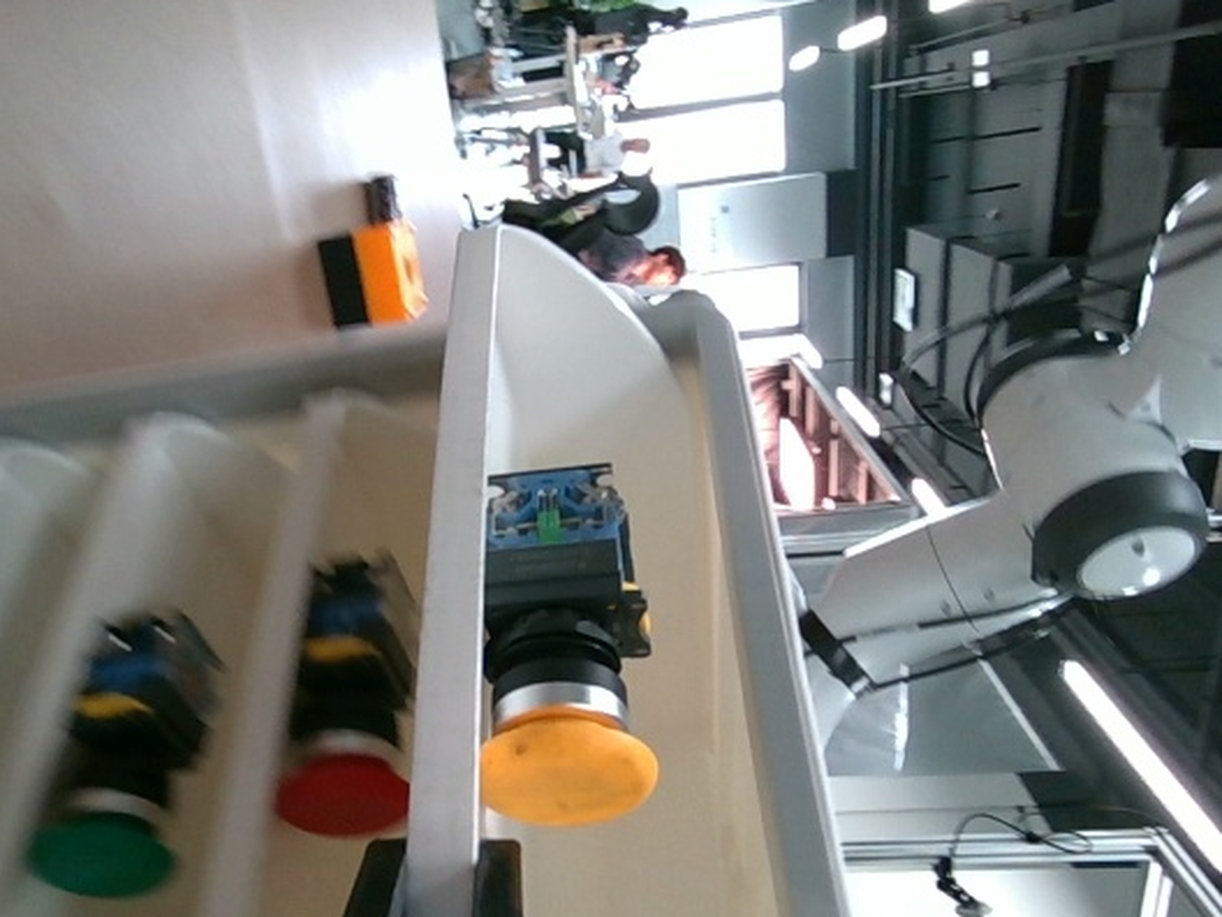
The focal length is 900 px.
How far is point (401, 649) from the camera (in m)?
0.26
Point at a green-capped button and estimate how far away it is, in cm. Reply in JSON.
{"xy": [89, 855], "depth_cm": 23.6}
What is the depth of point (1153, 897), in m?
1.67
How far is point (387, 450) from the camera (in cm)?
30.7
